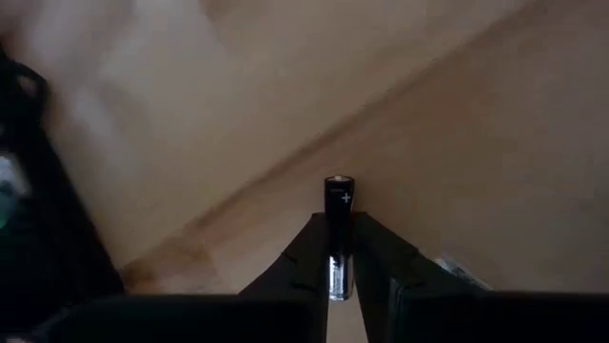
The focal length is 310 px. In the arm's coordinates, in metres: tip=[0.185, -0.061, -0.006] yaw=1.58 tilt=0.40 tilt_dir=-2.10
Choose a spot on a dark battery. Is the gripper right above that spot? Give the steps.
Dark battery: pixel (339, 194)
Where the gripper would land: (338, 223)
Gap right in the picture ~ 0.002 m
Gap up in the picture ~ 0.013 m
Picture right, in the arm's axes = (cos(yaw), sin(yaw)) = (cos(1.58), sin(1.58)) = (-0.009, 1.000)
Picture up, in the arm's axes = (-sin(yaw), cos(yaw)) = (-1.000, -0.009)
Move = gap right * picture right + gap up * picture up = 0.002 * (-0.009, 1.000) + 0.013 * (-1.000, -0.009) = (-0.013, 0.002) m
New position = tip + move = (0.185, -0.061) + (-0.013, 0.002) = (0.172, -0.059) m
Distance to move = sqrt((-0.013)**2 + 0.002**2) = 0.013 m
Lined up (within 0.02 m)? 0.013 < 0.02, so yes
